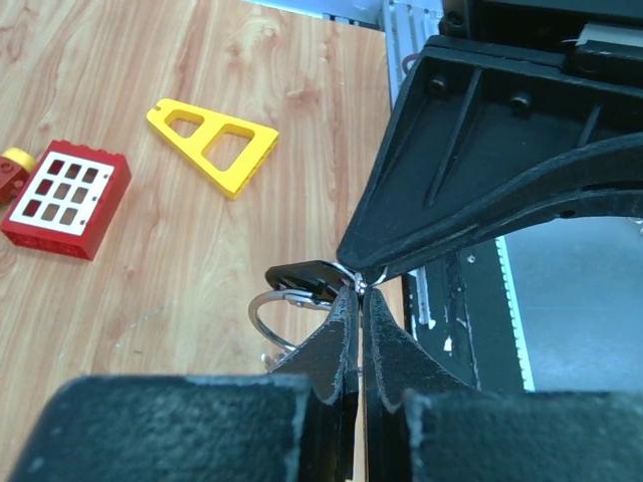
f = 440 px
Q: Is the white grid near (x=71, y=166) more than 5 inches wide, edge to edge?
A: no
